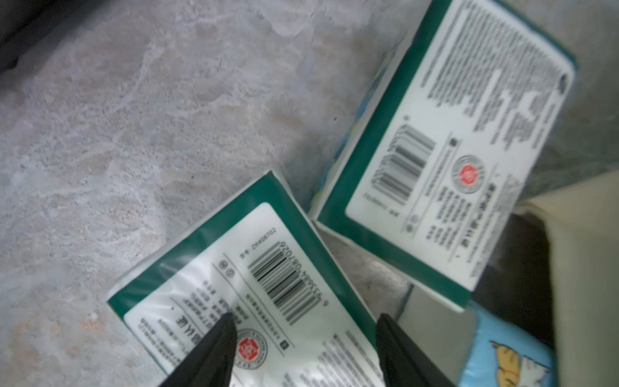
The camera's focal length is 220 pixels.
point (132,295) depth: 9.0 centimeters
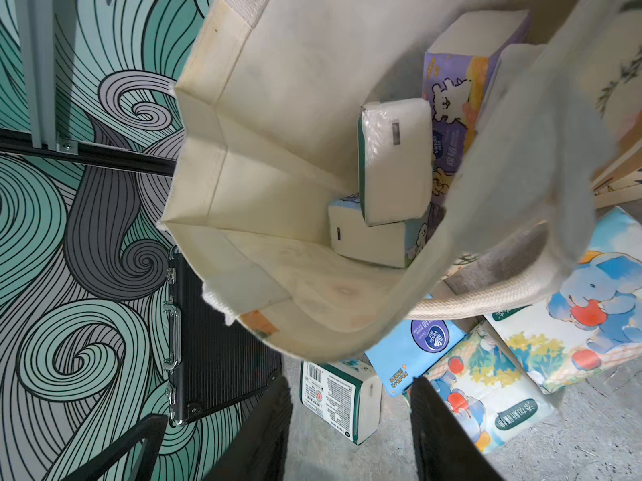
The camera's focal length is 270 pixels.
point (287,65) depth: 26.0 centimeters
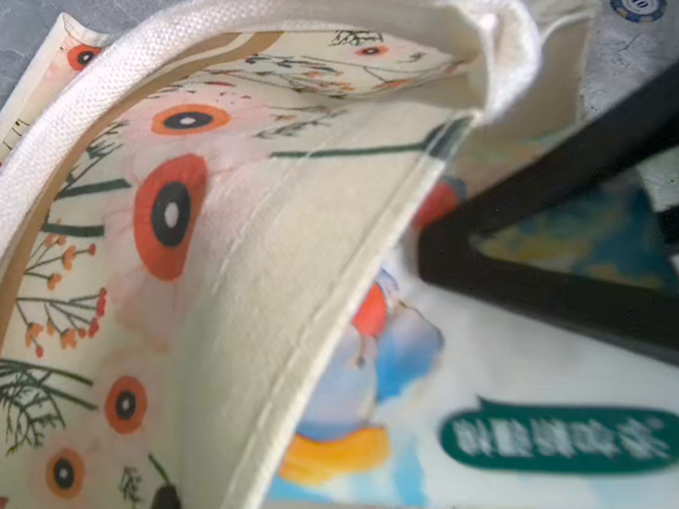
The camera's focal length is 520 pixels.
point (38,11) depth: 48.4 centimeters
